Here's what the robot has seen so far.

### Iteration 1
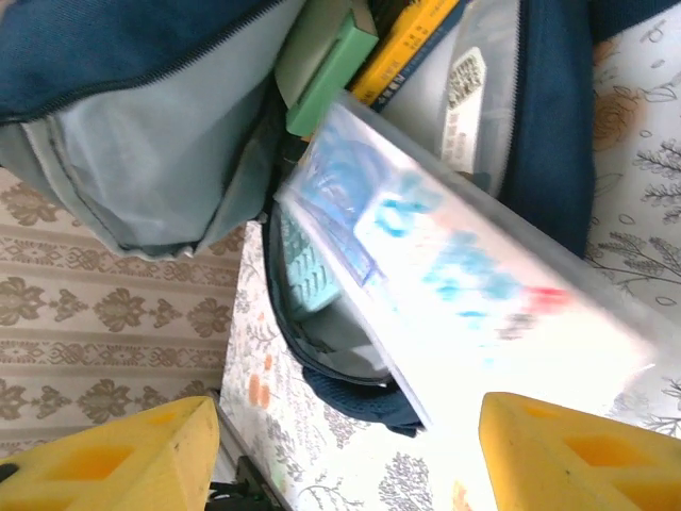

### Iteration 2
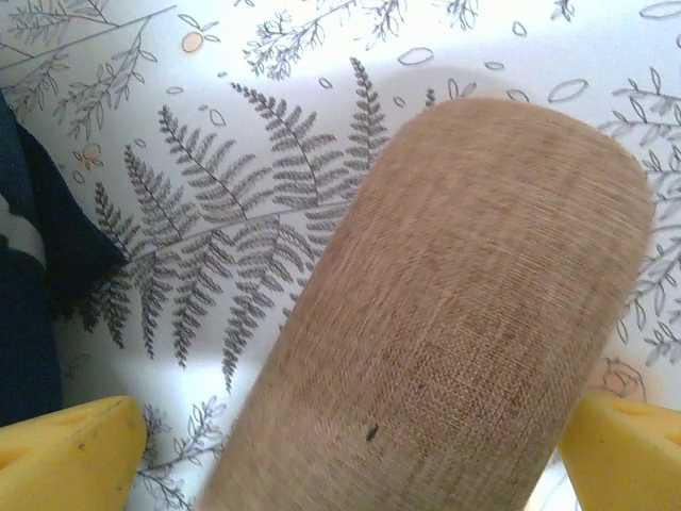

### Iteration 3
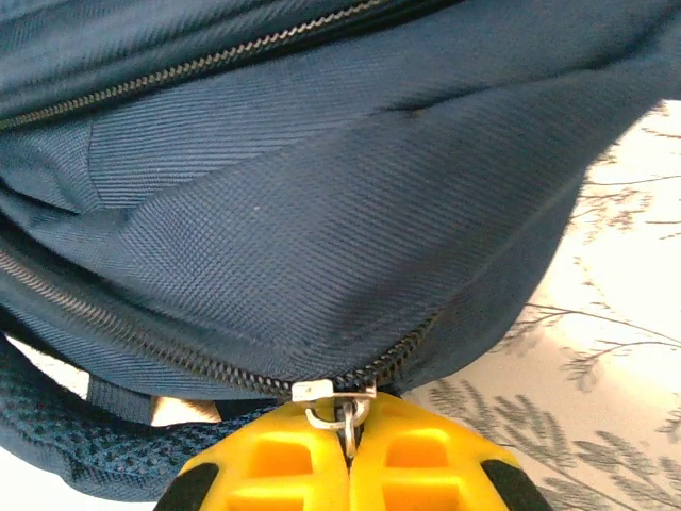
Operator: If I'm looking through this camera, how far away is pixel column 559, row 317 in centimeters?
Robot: Close to 14.7 cm.
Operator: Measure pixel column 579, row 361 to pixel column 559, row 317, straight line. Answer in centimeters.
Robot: Best guess: 1.6 cm.
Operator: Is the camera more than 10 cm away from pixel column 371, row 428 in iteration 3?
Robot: No.
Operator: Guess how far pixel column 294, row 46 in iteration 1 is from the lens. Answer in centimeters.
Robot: Around 28.5 cm.
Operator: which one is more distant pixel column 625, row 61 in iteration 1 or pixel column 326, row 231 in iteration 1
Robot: Looks like pixel column 326, row 231 in iteration 1.
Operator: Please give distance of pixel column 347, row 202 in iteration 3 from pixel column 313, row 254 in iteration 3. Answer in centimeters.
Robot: Just about 1.2 cm.
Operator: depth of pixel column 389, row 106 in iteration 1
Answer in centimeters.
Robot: Maybe 28.8 cm.
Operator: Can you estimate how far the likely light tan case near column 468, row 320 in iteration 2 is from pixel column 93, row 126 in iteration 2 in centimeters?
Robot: Around 15.8 cm, point to point.
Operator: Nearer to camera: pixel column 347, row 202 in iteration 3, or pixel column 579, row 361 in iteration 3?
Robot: Pixel column 347, row 202 in iteration 3 is closer to the camera.
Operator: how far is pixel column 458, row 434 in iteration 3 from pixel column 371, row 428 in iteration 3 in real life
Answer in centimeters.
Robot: Roughly 1.5 cm in a straight line.
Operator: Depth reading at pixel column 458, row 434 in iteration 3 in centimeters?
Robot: Close to 7.0 cm.
